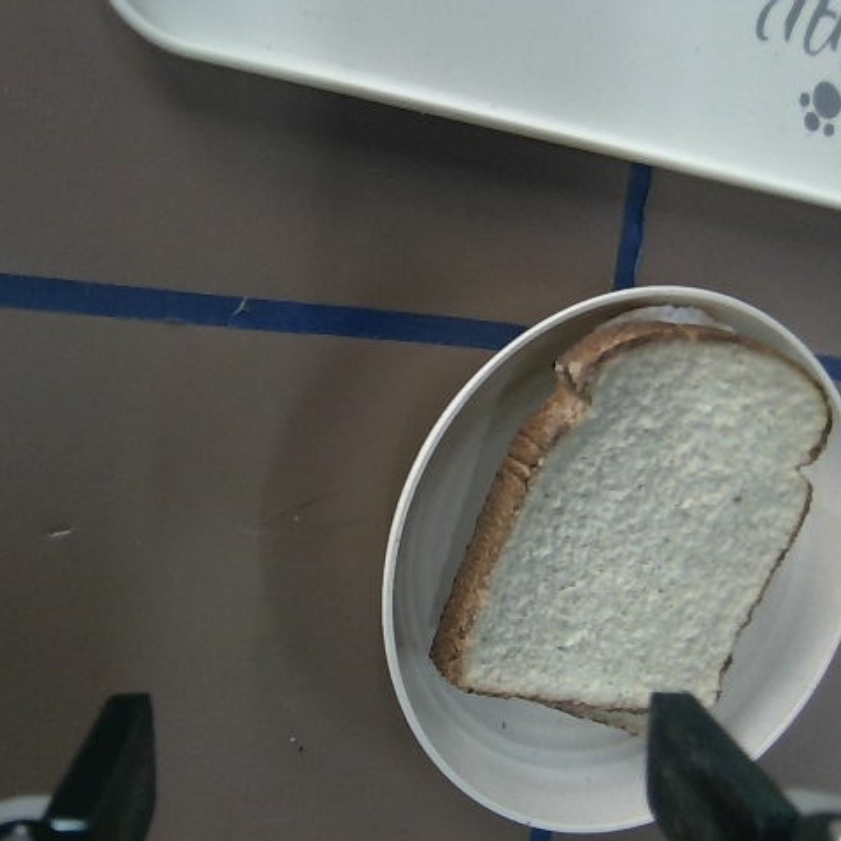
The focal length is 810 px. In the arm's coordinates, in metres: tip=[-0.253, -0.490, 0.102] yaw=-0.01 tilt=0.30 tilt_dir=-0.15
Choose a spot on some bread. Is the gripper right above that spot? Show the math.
Bread: pixel (647, 507)
Where the gripper would land: (267, 545)
Offset right in the picture ≈ 0.117 m
Offset up in the picture ≈ 0.012 m
Picture right, in the arm's axes = (cos(yaw), sin(yaw)) = (cos(-0.01), sin(-0.01)) = (1.000, -0.010)
Picture up, in the arm's axes = (-sin(yaw), cos(yaw)) = (0.010, 1.000)
Move = offset right × picture right + offset up × picture up = 0.117 × (1.000, -0.010) + 0.012 × (0.010, 1.000) = (0.117, 0.011) m
Target = tip + move = (-0.253, -0.490) + (0.117, 0.011) = (-0.136, -0.479) m
Length of the move = √(0.117² + 0.011²) = 0.118 m
Lined up (within 0.02 m)? 0.118 ≥ 0.02, so no
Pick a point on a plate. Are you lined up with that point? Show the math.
Plate: pixel (549, 770)
Where the gripper would land: (267, 545)
Offset right in the picture ≈ 0.101 m
Offset up in the picture ≈ -0.095 m
Picture right, in the arm's axes = (cos(yaw), sin(yaw)) = (cos(-0.01), sin(-0.01)) = (1.000, -0.010)
Picture up, in the arm's axes = (-sin(yaw), cos(yaw)) = (0.010, 1.000)
Move = offset right × picture right + offset up × picture up = 0.101 × (1.000, -0.010) + (-0.095) × (0.010, 1.000) = (0.100, -0.096) m
Target = tip + move = (-0.253, -0.490) + (0.100, -0.096) = (-0.153, -0.586) m
Length of the move = √(0.100² + (-0.096)²) = 0.139 m
Lined up (within 0.02 m)? 0.139 ≥ 0.02, so no
